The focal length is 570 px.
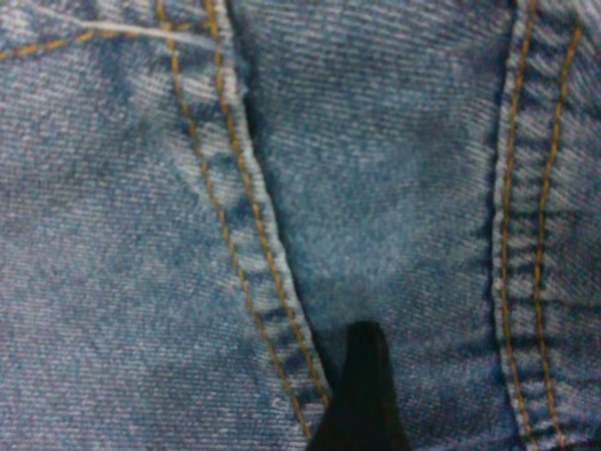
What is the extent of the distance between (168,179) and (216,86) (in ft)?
0.066

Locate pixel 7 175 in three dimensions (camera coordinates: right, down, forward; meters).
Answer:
(-0.056, -0.011, 0.108)

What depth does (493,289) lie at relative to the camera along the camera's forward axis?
12.3cm

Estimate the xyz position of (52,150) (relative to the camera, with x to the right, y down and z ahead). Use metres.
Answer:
(-0.047, -0.015, 0.107)

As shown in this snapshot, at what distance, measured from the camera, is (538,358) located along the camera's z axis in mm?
126

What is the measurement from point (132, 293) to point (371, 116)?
60 mm

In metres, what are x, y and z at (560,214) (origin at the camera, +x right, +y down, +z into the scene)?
(0.051, -0.004, 0.118)

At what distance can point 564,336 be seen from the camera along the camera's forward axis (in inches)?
4.89

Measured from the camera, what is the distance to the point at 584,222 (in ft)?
0.386

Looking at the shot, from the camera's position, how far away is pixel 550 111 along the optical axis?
0.112m

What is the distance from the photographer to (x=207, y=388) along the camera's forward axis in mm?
121

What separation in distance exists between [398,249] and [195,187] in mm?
42

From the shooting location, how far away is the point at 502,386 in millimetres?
127

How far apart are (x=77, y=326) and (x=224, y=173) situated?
44 millimetres

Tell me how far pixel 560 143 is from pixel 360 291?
4.9 cm

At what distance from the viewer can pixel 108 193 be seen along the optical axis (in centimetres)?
11.1

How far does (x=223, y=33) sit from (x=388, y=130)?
0.036 meters

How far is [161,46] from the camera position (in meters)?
0.104
